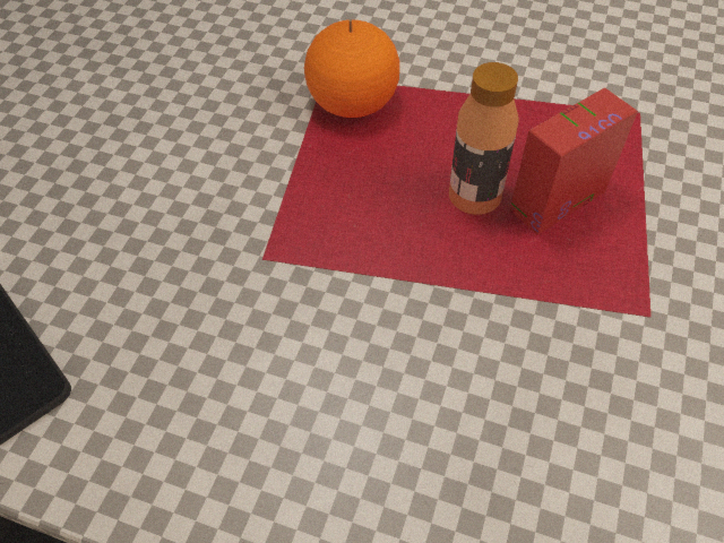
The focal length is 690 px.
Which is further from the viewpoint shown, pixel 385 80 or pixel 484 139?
pixel 385 80

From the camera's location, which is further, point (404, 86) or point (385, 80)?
point (404, 86)

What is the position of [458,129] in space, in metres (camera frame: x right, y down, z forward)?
(0.069, -0.101, 0.492)

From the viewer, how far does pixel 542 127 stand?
475 mm

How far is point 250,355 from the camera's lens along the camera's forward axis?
0.475 meters

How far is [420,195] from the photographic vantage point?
21.86 inches

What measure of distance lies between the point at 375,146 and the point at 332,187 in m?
0.058

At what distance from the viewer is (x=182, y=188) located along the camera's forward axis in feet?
1.855

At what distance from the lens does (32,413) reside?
17.52 inches

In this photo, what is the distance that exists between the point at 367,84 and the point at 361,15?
0.176 m

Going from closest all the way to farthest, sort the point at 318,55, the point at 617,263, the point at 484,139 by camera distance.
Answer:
1. the point at 484,139
2. the point at 617,263
3. the point at 318,55

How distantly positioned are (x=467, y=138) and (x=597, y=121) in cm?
8.9

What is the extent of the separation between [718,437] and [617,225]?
17.3cm

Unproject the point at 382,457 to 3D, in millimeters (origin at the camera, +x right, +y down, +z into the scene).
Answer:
(13, 116, 432)

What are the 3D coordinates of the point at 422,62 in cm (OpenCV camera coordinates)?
(5.7, -19.7, 65.1)

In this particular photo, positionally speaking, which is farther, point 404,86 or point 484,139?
point 404,86

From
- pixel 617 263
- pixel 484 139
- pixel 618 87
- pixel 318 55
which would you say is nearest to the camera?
pixel 484 139

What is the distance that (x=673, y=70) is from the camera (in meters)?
0.638

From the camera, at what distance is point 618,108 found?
48.5cm

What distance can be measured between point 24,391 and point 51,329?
5.3 centimetres

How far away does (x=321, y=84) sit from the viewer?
563 mm

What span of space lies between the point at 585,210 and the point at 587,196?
13 mm

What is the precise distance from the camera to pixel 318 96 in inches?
22.64
